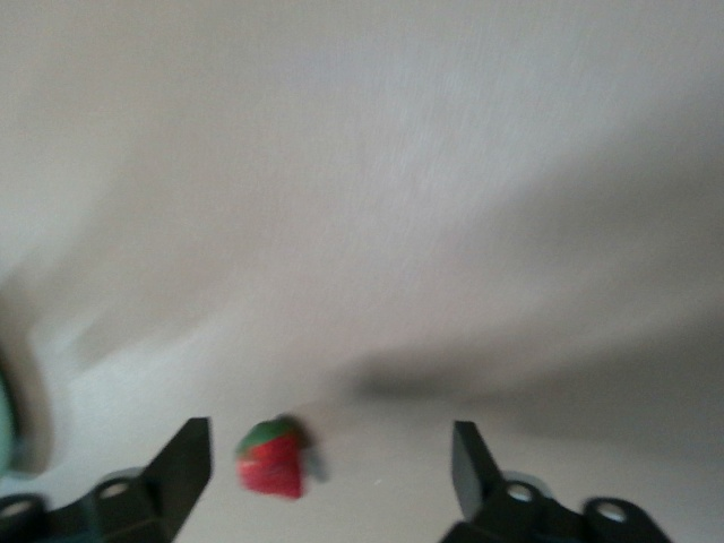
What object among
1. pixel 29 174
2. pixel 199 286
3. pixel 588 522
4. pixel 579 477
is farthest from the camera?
pixel 29 174

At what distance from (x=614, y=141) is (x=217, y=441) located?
0.824 ft

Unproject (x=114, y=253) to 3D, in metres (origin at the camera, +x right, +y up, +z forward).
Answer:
(-0.153, 0.012, 0.266)

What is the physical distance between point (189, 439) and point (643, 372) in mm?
152

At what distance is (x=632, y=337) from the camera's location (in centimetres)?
14.9

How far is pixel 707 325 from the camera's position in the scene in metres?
0.138

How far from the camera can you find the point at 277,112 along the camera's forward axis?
0.631ft

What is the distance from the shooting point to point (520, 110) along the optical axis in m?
0.149

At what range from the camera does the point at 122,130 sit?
239mm

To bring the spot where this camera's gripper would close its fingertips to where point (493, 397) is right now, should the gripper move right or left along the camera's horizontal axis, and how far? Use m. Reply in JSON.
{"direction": "right", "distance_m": 0.063}

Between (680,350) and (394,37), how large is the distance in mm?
148

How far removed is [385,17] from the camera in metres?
0.163

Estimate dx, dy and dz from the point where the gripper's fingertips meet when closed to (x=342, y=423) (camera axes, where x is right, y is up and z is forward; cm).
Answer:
(0.0, -1.4, 5.0)

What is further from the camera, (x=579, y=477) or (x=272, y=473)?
(x=272, y=473)

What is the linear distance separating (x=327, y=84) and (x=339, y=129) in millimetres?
19

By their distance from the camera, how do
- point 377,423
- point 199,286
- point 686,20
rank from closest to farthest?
point 686,20 < point 377,423 < point 199,286

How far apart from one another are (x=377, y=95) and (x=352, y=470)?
0.175 metres

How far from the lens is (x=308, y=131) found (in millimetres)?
188

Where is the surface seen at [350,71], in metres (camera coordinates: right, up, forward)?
(-0.006, 0.080, 0.173)

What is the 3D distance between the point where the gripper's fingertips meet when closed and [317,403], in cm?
5.7

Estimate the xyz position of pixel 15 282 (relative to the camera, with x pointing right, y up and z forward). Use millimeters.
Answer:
(-263, -7, 326)

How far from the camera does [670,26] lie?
4.98 inches

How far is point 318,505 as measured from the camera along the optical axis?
234 millimetres

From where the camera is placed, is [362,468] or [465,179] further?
[362,468]

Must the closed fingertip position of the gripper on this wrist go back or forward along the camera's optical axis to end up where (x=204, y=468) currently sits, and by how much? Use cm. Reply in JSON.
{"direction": "back", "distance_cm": 2.0}

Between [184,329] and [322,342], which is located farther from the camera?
[184,329]
